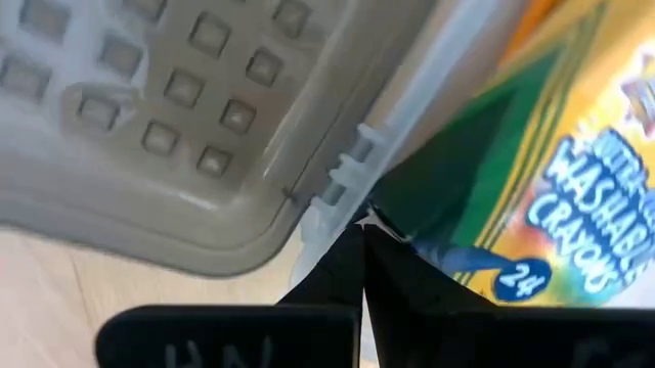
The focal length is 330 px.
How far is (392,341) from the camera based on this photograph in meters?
0.070

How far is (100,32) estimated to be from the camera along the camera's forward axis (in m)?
0.096

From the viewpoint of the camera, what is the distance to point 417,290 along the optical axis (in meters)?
0.065

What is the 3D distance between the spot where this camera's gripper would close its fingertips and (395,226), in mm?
13

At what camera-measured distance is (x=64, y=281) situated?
117mm

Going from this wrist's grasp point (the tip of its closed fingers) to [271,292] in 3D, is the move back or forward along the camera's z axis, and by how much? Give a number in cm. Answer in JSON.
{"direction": "forward", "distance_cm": 2.0}

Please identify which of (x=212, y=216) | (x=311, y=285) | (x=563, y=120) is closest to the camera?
(x=311, y=285)

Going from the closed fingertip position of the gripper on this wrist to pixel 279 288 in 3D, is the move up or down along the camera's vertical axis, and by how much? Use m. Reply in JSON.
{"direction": "down", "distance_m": 0.021}

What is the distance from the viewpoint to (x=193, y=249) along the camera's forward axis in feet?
0.393

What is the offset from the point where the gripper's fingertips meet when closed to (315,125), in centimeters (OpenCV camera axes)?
(-1.5, -4.0, 0.5)

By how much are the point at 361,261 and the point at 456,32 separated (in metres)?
0.083

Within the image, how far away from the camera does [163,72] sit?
102 millimetres

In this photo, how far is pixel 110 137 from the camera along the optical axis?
0.107 metres

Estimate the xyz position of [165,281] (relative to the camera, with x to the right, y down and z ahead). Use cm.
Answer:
(-6.1, 3.5, 12.2)

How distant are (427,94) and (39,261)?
147 millimetres

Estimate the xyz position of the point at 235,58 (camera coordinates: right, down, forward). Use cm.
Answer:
(-3.0, -4.0, 10.4)

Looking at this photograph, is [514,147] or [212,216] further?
[212,216]

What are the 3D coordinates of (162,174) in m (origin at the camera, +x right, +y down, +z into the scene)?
(-0.058, -0.004, 0.113)

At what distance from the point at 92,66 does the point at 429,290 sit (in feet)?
0.371

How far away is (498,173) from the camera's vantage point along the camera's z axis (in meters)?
0.098

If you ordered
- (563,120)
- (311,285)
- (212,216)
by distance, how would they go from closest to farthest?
(311,285) → (563,120) → (212,216)

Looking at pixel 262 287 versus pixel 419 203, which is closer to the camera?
pixel 419 203

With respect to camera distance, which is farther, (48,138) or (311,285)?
(48,138)

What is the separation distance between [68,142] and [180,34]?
0.168ft

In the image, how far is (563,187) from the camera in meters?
0.098

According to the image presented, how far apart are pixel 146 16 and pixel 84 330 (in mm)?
115

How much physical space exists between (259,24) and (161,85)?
0.036m
